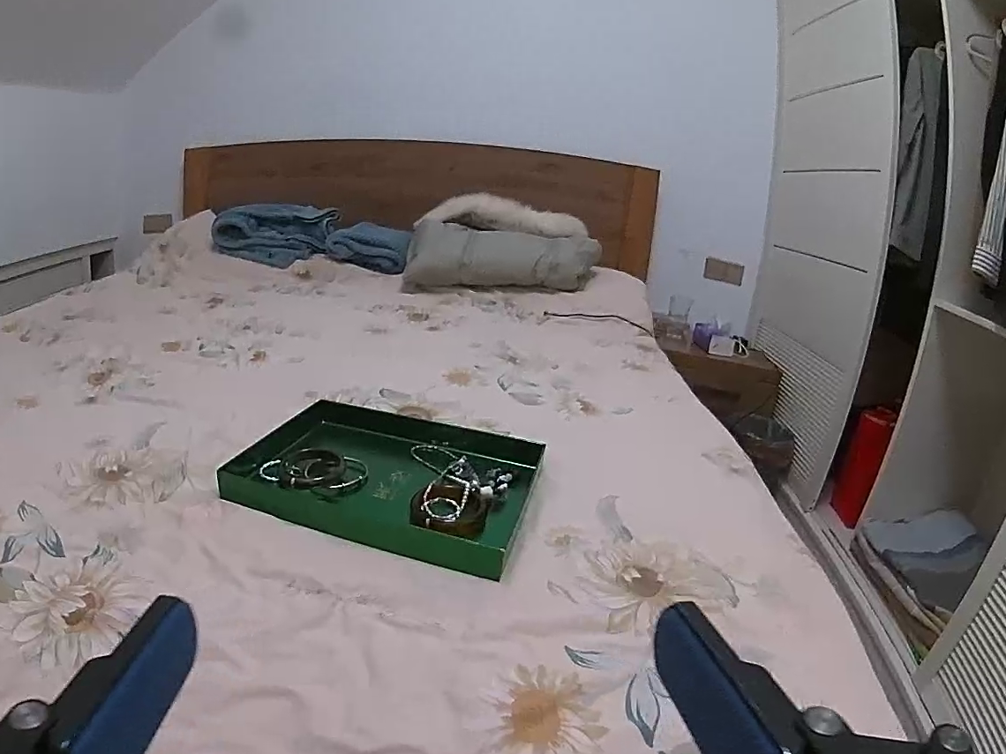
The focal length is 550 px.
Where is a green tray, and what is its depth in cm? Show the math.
Pixel: (401, 480)
Edge pixels: (253, 444), (523, 514)
Apparent size = √((523 − 253)² + (514 − 444)²) = 279 px
Real size ≈ 30.7 cm
Distance = focal length × real size / apparent size = 550 × 30.7 / 279 = 60.5 cm
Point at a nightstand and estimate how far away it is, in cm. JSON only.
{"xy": [733, 388], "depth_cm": 159.0}
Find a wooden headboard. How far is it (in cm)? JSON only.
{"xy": [380, 181], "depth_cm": 184.2}
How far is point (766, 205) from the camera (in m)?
1.651
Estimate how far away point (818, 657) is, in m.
0.353
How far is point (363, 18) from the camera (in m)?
1.611
